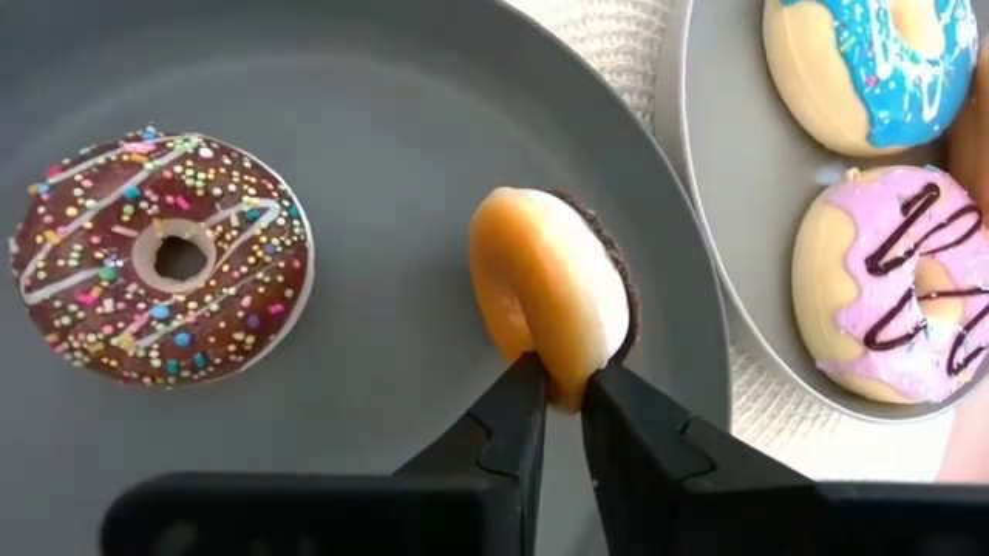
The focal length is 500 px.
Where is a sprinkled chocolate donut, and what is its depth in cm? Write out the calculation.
Location: (159, 257)
Edges: (124, 138), (205, 380)
Apparent size = √((205 - 124)² + (380 - 138)²) = 255 px
True size ≈ 4.6 cm
Distance = focal length · true size / apparent size = 500 · 4.6 / 255 = 9.0 cm
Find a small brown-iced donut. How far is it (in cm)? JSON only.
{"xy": [549, 294], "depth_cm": 9.3}
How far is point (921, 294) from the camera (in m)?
0.171
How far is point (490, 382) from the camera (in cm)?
14.3
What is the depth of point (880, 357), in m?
0.162
